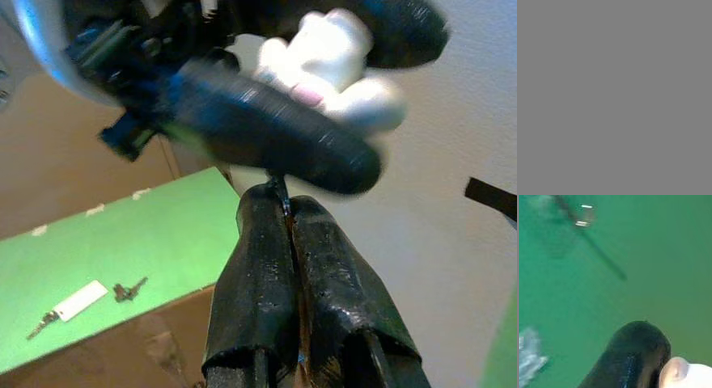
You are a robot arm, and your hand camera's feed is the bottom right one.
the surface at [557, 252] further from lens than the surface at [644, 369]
Yes
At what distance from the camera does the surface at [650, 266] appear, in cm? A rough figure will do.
32 cm
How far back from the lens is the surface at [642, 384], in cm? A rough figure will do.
8 cm
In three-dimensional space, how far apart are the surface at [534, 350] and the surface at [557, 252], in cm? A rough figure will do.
6 cm
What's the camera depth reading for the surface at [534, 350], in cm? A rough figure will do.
23 cm
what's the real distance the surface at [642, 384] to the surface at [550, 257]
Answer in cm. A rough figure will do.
18 cm
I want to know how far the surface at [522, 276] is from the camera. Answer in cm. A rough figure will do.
23 cm
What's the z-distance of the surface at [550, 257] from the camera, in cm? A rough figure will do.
25 cm
